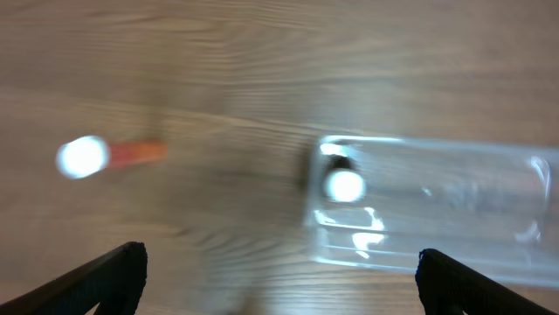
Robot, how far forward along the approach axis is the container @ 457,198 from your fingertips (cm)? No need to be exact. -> Approx. 24 centimeters
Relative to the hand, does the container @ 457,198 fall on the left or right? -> Right
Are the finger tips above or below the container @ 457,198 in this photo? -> Below
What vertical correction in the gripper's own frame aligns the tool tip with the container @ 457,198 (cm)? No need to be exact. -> Down by 14 centimeters
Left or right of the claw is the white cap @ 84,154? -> Left
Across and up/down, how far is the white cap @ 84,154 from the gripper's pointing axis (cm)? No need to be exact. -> Left by 18 centimeters, then down by 4 centimeters
